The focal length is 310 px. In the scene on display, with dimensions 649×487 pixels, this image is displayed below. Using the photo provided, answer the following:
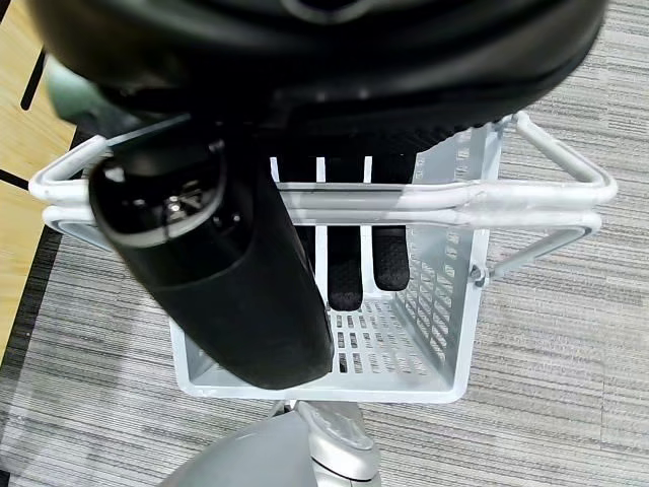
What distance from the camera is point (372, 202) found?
0.096 meters

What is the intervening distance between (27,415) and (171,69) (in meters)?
0.888

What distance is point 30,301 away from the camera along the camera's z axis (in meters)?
0.660

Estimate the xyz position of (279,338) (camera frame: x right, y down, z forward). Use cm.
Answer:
(-1.1, 2.1, 7.7)

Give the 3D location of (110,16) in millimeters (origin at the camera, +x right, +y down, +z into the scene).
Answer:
(-28, -31, 39)

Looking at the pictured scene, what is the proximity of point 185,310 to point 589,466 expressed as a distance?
75.6 cm

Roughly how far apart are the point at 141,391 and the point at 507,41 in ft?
2.449

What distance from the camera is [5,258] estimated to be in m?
0.518

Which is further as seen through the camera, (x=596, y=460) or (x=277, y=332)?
(x=596, y=460)

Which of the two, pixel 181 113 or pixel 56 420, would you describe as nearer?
pixel 181 113

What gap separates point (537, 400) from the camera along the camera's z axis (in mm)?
544

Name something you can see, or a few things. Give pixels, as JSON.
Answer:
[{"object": "grey basket", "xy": [435, 304]}]

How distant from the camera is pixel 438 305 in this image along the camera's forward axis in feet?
1.042

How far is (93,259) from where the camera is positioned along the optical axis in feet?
2.199

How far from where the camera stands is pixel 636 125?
0.629m

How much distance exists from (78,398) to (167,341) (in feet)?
0.687

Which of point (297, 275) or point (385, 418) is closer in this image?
point (297, 275)

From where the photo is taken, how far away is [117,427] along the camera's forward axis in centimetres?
59.5
